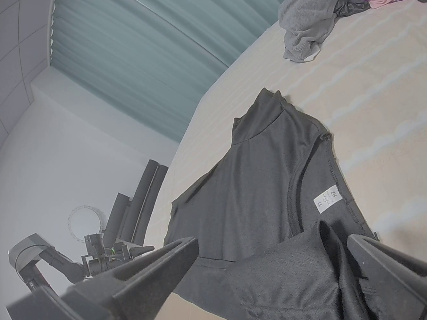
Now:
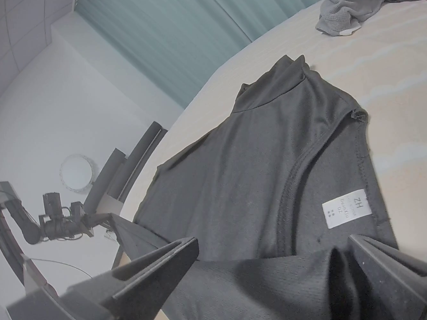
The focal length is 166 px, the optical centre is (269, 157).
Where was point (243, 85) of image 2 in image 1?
[235, 119]
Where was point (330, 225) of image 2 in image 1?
[320, 211]
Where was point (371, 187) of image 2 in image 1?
[340, 182]
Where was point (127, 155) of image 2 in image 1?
[131, 198]
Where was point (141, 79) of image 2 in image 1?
[129, 121]
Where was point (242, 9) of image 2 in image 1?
[212, 38]
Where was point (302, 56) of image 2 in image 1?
[278, 92]
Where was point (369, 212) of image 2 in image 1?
[341, 197]
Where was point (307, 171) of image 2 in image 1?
[299, 181]
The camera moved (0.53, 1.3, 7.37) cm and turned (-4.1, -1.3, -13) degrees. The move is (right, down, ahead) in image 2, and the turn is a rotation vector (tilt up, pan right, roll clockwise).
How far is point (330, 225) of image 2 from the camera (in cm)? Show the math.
Same point in image 1: (320, 211)
Lens distortion: too large to triangulate
Estimated depth: about 10.5 cm
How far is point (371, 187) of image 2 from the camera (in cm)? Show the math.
Same point in image 1: (340, 182)
Lens distortion: too large to triangulate
Estimated depth: about 10.2 cm
